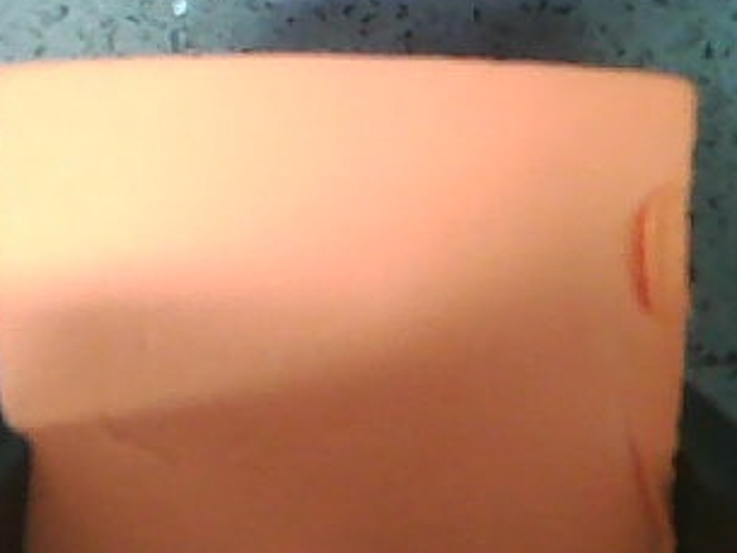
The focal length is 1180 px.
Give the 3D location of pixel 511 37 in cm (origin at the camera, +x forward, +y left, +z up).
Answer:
(16.5, -2.0, 3.4)

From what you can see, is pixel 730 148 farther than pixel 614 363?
Yes

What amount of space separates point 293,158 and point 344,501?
0.028 metres

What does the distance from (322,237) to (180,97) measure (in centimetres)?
1.6

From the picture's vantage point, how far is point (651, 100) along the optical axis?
0.316 feet

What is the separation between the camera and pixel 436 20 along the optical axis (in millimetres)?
166

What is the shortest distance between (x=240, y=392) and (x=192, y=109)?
0.077 feet

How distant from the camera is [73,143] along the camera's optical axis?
96mm

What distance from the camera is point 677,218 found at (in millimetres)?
98

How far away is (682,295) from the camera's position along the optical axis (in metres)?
0.098

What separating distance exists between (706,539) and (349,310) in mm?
32

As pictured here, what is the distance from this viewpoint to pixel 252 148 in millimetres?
96

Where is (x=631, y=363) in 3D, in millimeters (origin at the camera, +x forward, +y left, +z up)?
(98, -21, -7)

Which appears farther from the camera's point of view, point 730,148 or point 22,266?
point 730,148

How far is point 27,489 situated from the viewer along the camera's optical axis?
3.90 inches

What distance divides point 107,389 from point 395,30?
8.5 cm

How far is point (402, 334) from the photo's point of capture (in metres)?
0.097

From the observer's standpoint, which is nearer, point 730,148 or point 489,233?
point 489,233

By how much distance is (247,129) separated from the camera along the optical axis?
9.5 cm

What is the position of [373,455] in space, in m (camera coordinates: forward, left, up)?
(0.098, 0.000, -0.014)
